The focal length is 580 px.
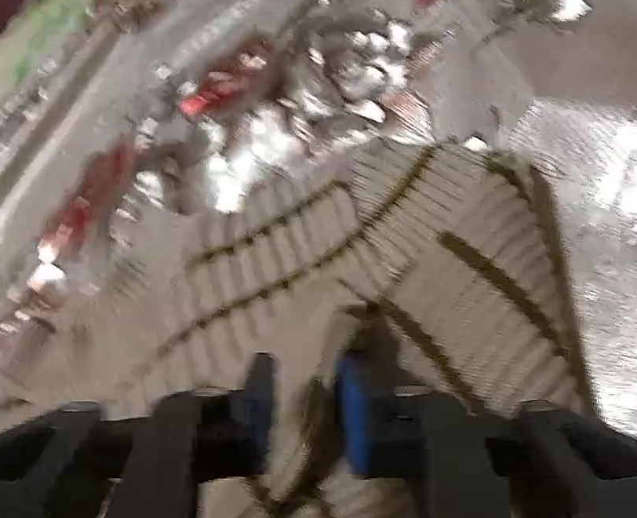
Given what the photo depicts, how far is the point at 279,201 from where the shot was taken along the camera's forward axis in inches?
9.69

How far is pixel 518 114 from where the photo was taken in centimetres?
20.0

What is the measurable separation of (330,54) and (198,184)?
9.5 centimetres

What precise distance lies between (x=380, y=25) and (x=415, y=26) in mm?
23

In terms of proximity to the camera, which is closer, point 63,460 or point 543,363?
point 63,460

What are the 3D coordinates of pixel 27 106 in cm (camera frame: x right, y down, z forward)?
(-35.3, -18.1, 63.1)

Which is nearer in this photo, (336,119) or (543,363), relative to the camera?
(543,363)

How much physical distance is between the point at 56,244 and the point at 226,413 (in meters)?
0.321

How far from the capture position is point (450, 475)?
0.233 ft

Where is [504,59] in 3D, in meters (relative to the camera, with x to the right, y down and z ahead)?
(0.075, -0.079, 0.218)

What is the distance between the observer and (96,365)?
264 millimetres

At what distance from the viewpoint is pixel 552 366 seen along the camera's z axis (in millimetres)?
139

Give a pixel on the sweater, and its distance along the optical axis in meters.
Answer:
[466,249], 0.166 meters

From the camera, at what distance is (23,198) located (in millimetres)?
461

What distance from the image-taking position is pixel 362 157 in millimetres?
229

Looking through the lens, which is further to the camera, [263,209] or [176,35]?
[176,35]

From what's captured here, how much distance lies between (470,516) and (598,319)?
0.356 ft

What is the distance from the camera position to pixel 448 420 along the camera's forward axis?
8.7 cm
